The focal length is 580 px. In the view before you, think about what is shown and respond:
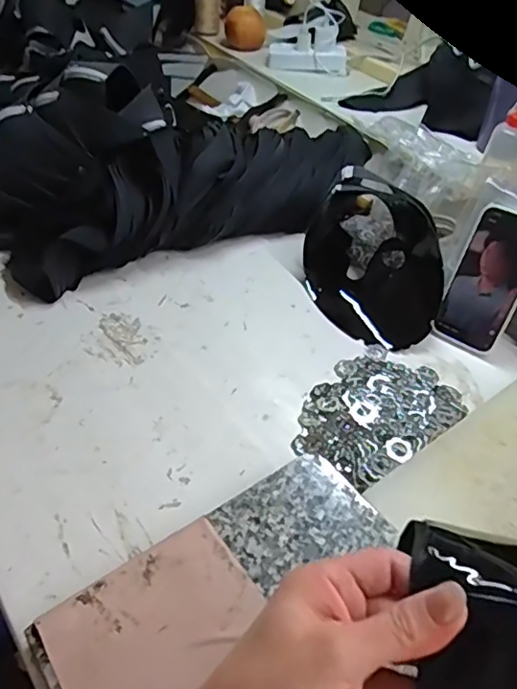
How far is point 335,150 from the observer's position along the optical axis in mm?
901

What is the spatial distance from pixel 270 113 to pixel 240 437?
2.497 ft

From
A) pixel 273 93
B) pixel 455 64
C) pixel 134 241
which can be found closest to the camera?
pixel 134 241

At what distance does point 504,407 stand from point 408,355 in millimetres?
125

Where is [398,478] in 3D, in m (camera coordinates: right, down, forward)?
(0.130, 0.125, 0.544)

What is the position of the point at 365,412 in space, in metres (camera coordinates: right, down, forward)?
(0.111, 0.070, 0.603)

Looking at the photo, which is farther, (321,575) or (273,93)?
(273,93)

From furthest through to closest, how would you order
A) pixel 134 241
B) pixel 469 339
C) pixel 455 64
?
1. pixel 455 64
2. pixel 134 241
3. pixel 469 339

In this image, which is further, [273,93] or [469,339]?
[273,93]

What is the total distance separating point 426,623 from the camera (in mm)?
244

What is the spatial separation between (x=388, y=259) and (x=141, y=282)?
335 millimetres

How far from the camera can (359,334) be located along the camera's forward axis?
2.314 feet

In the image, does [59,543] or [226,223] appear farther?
[226,223]

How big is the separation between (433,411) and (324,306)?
0.703 feet

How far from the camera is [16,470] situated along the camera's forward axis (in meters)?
0.553

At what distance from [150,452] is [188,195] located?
367 millimetres

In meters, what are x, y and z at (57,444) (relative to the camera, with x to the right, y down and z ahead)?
(-0.197, 0.097, 0.577)

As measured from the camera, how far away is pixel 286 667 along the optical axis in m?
0.239

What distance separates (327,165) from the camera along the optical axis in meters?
0.877

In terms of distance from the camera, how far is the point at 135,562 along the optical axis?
46.7 centimetres

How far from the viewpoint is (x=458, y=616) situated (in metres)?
0.242

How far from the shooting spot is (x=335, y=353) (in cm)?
68.9

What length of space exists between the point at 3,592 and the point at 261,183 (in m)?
0.597
